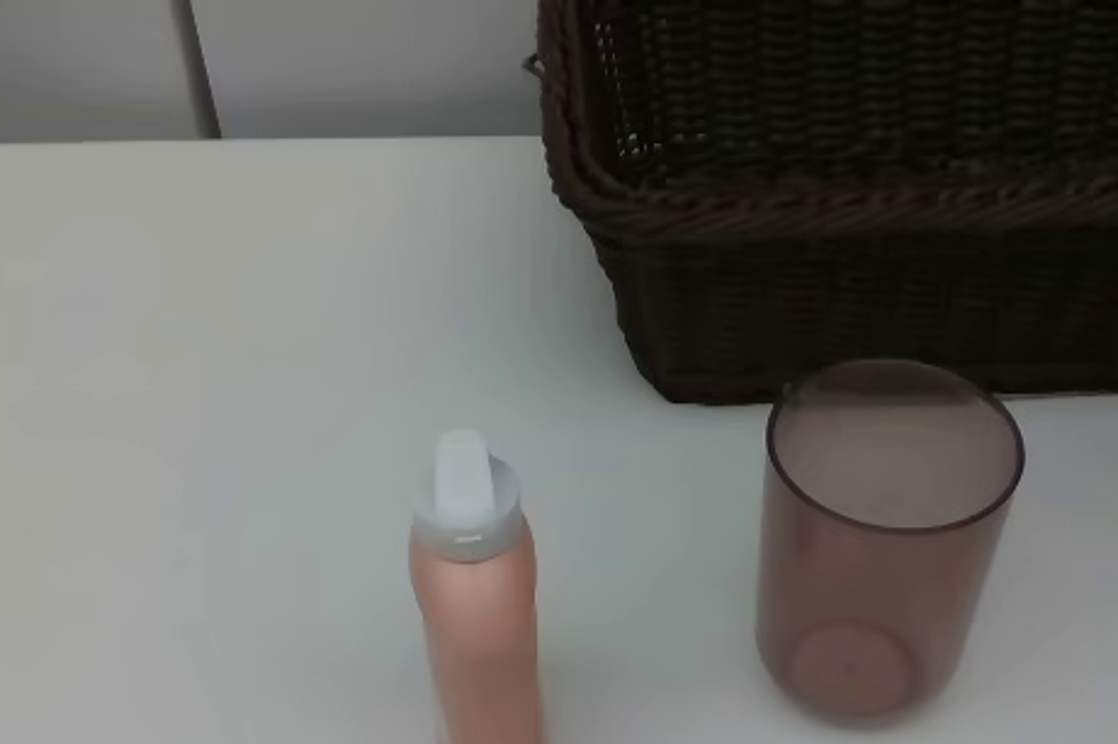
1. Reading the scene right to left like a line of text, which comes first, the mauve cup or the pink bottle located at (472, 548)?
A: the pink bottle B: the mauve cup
B
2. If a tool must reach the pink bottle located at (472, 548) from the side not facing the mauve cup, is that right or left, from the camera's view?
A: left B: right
A
